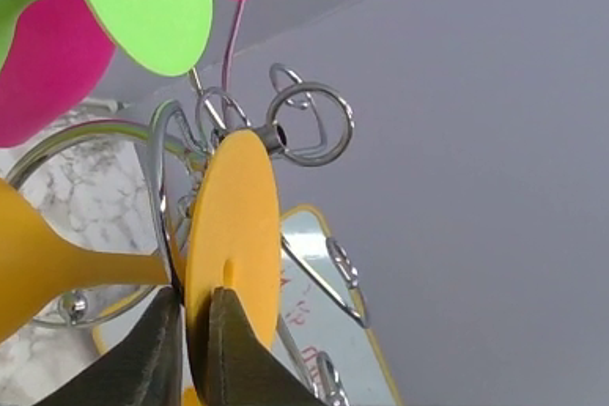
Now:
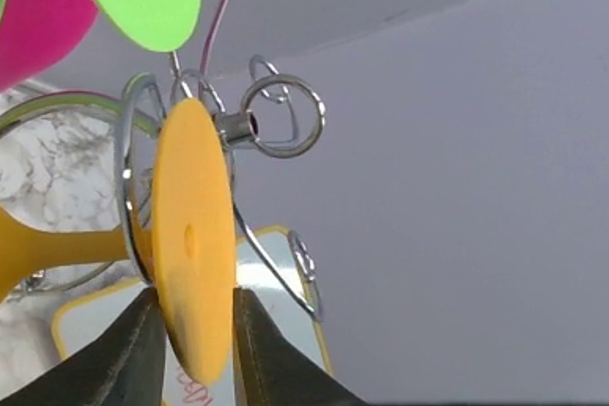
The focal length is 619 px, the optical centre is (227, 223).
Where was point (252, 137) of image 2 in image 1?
[281, 149]
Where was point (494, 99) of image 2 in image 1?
[515, 48]
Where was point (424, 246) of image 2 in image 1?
[457, 207]
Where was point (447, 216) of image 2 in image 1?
[478, 174]
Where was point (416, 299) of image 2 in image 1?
[454, 262]
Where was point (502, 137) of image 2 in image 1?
[527, 86]
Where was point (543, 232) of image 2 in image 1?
[580, 179]
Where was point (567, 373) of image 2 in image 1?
out of view
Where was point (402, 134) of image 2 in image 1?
[422, 96]
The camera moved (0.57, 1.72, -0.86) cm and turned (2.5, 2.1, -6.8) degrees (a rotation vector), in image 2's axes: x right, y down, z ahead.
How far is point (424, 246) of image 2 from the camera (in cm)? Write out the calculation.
Same point in image 1: (457, 207)
Lens distortion: small
Corrected for the turn = (457, 207) rotated by (-2.5, -2.1, 6.8) degrees = (430, 260)
Disparity in y = 260 - 246 = 14 px
Pixels from centre = 260 - 223 = 37 px
Depth = (focal length * move down - pixels from centre * move ahead) / disparity = (619 * 1.72 - 37 * (-0.86)) / 14 = (1064.68 - (-31.82)) / 14 = 1096.5 / 14 = 78.3 cm
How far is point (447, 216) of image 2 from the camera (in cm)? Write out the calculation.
Same point in image 1: (478, 174)
Lens distortion: small
Corrected for the turn = (478, 174) rotated by (-2.5, -2.1, 6.8) degrees = (454, 230)
Disparity in y = 230 - 216 = 14 px
Pixels from centre = 230 - 223 = 7 px
Depth = (focal length * move down - pixels from centre * move ahead) / disparity = (619 * 1.72 - 7 * (-0.86)) / 14 = (1064.68 - (-6.02)) / 14 = 1070.7 / 14 = 76.5 cm
